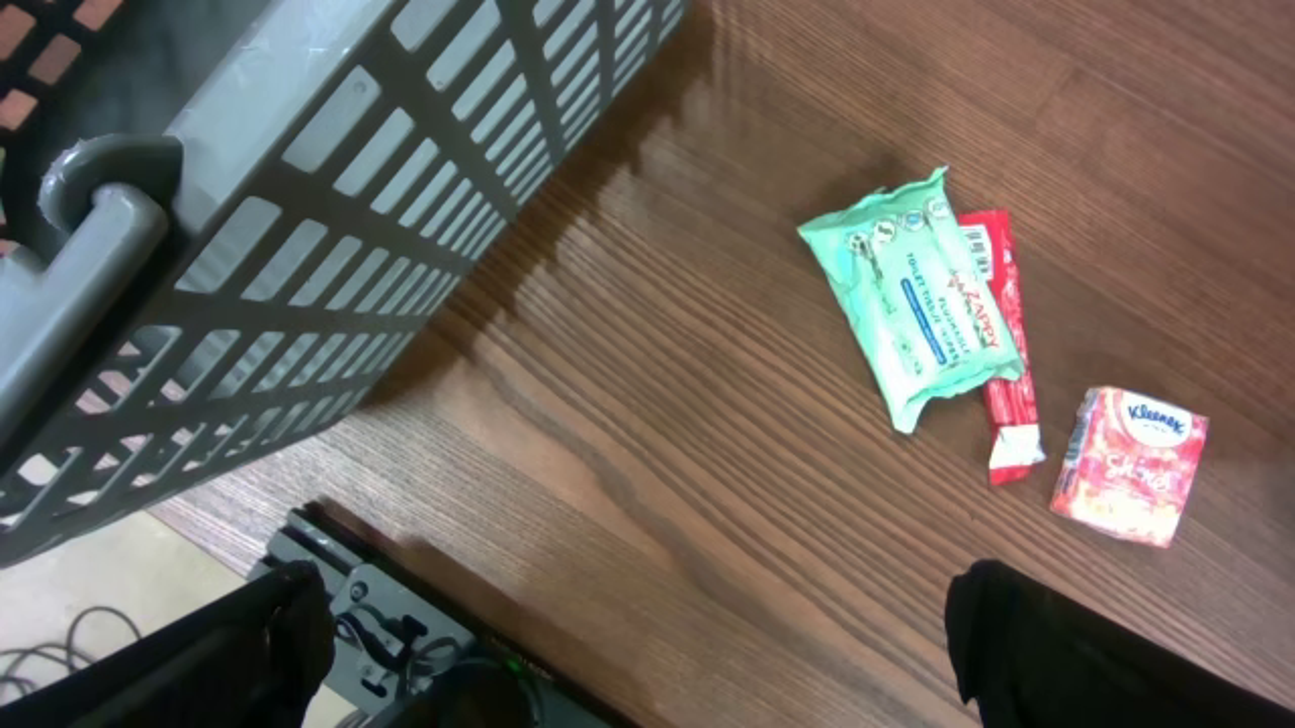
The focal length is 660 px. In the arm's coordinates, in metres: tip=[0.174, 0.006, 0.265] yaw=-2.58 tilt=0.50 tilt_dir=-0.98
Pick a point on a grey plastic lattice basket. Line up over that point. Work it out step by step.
Grey plastic lattice basket: at (231, 300)
Spot straight below the gripper: (653, 444)
Error right in the image: about -0.102 m
Error up in the image: about 0.051 m
Image right, in the arm's axes = (cos(yaw), sin(yaw)) = (cos(-2.58), sin(-2.58)) = (-0.846, -0.533)
Image up, in the arm's axes = (-sin(yaw), cos(yaw)) = (0.533, -0.846)
Move = error right * image right + error up * image up = -0.102 * (-0.846, -0.533) + 0.051 * (0.533, -0.846) = (0.113, 0.011) m
Goal = tip + move = (0.174, 0.006) + (0.113, 0.011) = (0.287, 0.017) m
Distance to move = sqrt(0.113^2 + 0.011^2) = 0.114 m
Already lined up (within 0.02 m)? 0.114 >= 0.02, so no
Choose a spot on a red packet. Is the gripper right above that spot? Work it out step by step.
Red packet: at (986, 225)
Spot straight below the gripper: (653, 444)
Error right in the image: about 0.186 m
Error up in the image: about 0.125 m
Image right, in the arm's axes = (cos(yaw), sin(yaw)) = (cos(-2.58), sin(-2.58)) = (-0.846, -0.533)
Image up, in the arm's axes = (-sin(yaw), cos(yaw)) = (0.533, -0.846)
Move = error right * image right + error up * image up = 0.186 * (-0.846, -0.533) + 0.125 * (0.533, -0.846) = (-0.091, -0.205) m
Goal = tip + move = (0.174, 0.006) + (-0.091, -0.205) = (0.083, -0.199) m
Distance to move = sqrt((-0.091)^2 + (-0.205)^2) = 0.224 m
Lined up (within 0.02 m)? 0.224 >= 0.02, so no
